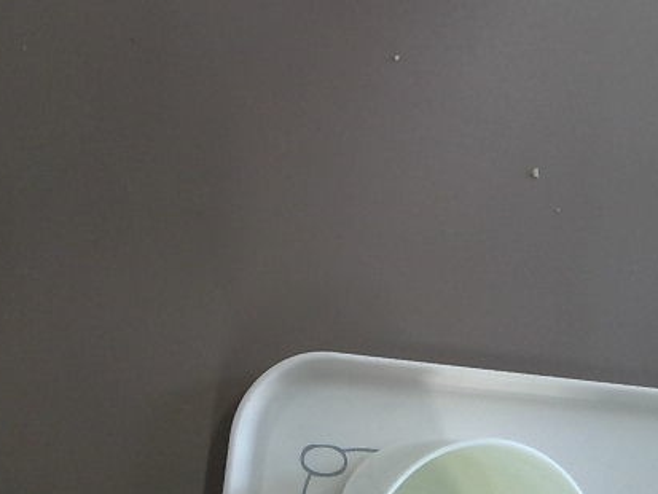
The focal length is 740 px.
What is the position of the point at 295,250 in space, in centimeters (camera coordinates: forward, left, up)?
(30.5, 1.4, -0.2)

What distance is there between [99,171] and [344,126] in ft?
0.33

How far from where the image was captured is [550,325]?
0.32 metres

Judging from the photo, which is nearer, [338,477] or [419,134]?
[338,477]

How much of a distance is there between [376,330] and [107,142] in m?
0.13

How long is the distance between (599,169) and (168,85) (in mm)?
195

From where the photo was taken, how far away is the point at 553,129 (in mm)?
335

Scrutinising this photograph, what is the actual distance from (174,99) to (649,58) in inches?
8.80

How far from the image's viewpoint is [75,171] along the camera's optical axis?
0.965 ft

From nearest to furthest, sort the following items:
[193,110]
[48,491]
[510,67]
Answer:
[48,491], [193,110], [510,67]

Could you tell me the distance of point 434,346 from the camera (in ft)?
1.02

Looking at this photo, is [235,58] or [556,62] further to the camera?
[556,62]

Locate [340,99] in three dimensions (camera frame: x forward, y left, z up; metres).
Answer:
(0.319, -0.005, 0.063)

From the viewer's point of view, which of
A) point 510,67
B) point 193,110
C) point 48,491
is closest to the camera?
point 48,491

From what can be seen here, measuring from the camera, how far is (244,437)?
0.928 feet

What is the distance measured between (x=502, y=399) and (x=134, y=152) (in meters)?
0.18

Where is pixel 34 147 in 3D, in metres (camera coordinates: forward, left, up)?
(0.293, 0.114, 0.039)

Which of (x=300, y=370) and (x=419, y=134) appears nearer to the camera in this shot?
(x=300, y=370)

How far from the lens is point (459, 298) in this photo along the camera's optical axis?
0.32 m

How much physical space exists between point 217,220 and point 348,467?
0.11 meters

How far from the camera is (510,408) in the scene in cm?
31.0

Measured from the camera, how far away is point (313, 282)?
30.5 centimetres

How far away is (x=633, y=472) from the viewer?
1.037 ft
